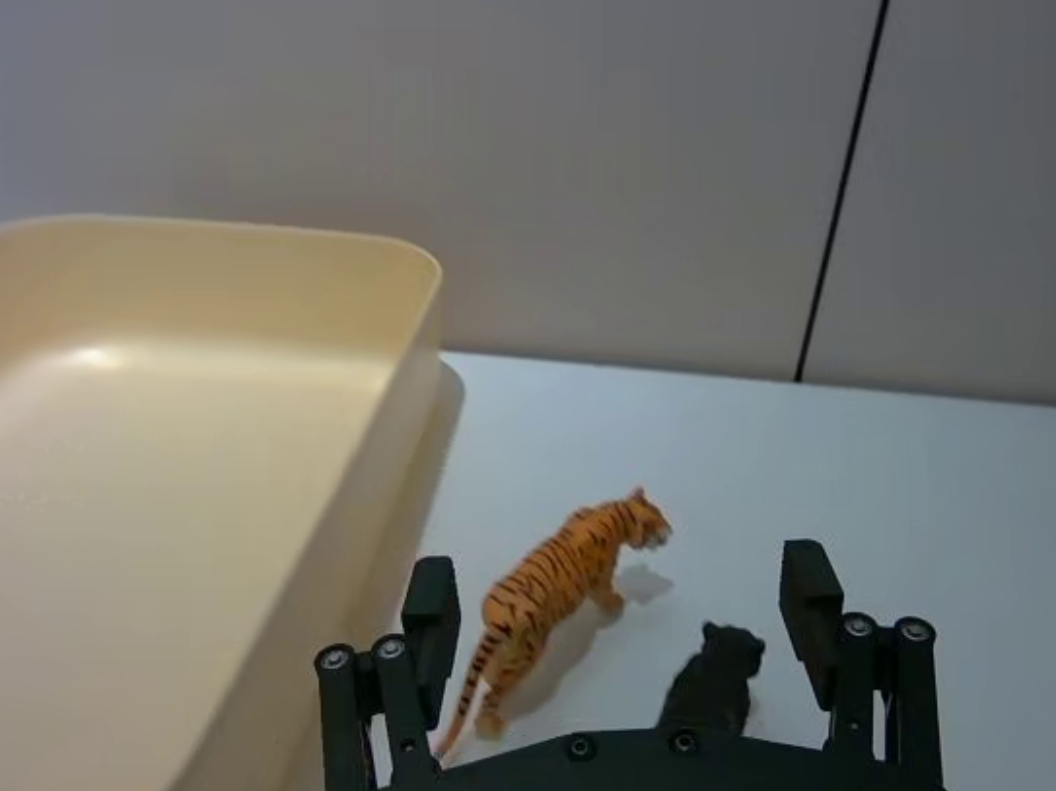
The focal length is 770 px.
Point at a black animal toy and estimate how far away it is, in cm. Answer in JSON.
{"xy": [714, 679], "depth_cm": 29.7}
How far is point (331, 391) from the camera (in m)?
0.439
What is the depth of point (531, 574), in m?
0.267
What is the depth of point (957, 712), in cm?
29.4
